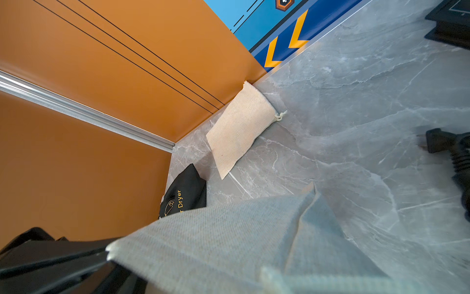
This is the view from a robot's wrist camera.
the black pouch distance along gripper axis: 0.311 m.
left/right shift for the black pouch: 0.137 m left.
